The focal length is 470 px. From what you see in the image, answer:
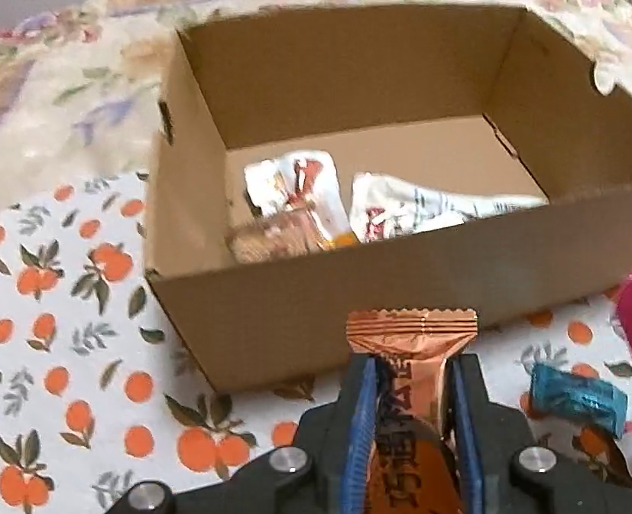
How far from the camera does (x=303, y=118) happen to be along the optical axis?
40.3 cm

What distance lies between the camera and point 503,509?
0.07 m

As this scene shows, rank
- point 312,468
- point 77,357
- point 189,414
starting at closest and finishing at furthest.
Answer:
point 312,468 → point 189,414 → point 77,357

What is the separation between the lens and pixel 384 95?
401mm

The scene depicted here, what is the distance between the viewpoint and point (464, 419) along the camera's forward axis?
0.09m

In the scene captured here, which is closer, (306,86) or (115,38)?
(306,86)

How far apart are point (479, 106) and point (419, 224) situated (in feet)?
0.58

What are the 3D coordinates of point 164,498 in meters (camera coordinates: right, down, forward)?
(-0.029, 0.042, 0.073)

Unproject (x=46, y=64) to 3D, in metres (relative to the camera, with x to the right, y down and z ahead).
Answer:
(-0.435, -0.284, 0.598)

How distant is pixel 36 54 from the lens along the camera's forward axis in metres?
0.62

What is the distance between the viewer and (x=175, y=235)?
21.8 centimetres

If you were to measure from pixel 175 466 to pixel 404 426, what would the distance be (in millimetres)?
189

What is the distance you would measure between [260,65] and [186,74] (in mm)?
65

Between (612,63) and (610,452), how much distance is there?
0.62 metres

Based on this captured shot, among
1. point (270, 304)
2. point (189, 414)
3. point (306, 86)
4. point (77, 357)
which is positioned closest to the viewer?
point (270, 304)

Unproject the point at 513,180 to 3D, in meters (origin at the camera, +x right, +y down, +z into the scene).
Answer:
(0.169, -0.067, 0.377)

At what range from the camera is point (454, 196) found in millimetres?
342

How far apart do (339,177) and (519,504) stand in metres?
0.34

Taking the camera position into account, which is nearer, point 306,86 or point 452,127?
point 306,86

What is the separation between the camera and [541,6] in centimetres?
71.6

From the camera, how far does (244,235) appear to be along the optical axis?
308mm

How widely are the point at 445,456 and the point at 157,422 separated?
211 mm

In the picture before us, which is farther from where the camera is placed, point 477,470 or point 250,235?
point 250,235
